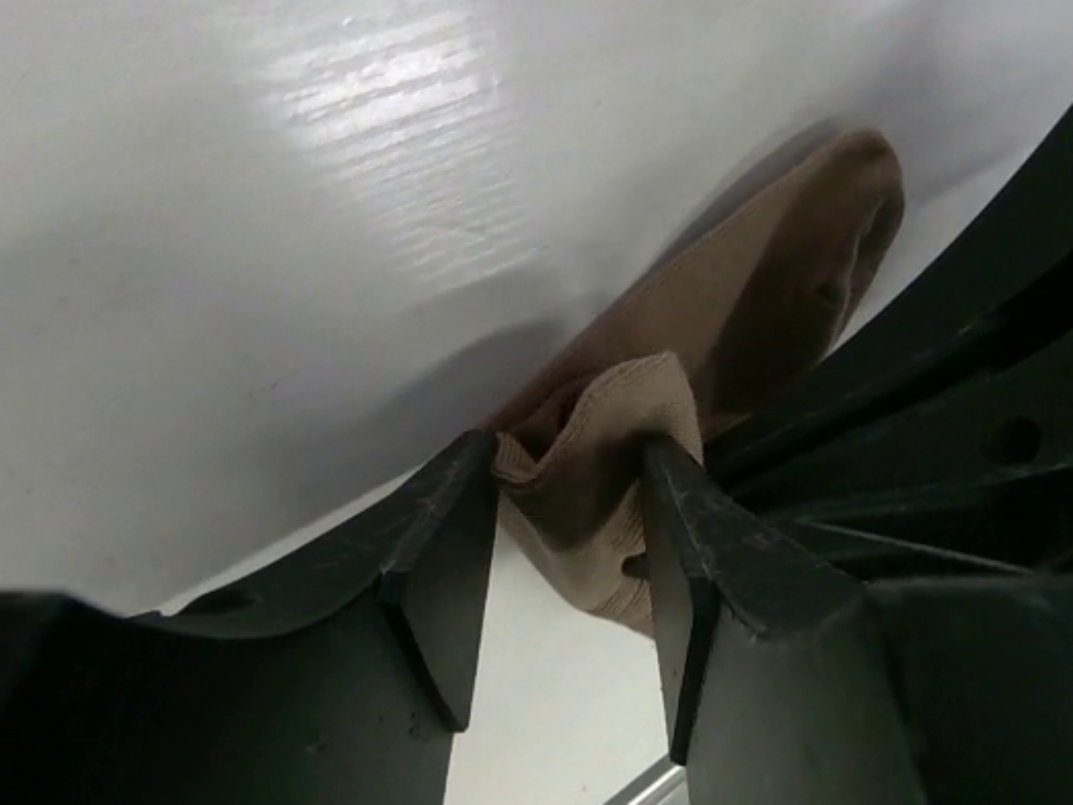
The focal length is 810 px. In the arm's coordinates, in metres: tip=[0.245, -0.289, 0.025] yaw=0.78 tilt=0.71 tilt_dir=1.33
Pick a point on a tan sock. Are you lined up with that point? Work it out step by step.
Tan sock: pixel (714, 331)
Going straight down, the gripper lands at: (568, 446)
Error right in the image ≈ 0.046 m
Error up in the image ≈ 0.005 m
Image right, in the arm's axes = (cos(yaw), sin(yaw)) = (cos(0.78), sin(0.78)) = (0.711, 0.703)
Image up, in the arm's axes = (-sin(yaw), cos(yaw)) = (-0.703, 0.711)
Move = error right · image right + error up · image up = 0.046 · (0.711, 0.703) + 0.005 · (-0.703, 0.711) = (0.029, 0.036) m
Target = tip + move = (0.245, -0.289) + (0.029, 0.036) = (0.274, -0.253) m
Distance to move = √(0.029² + 0.036²) = 0.046 m
Lined up (within 0.02 m)? 0.046 ≥ 0.02, so no
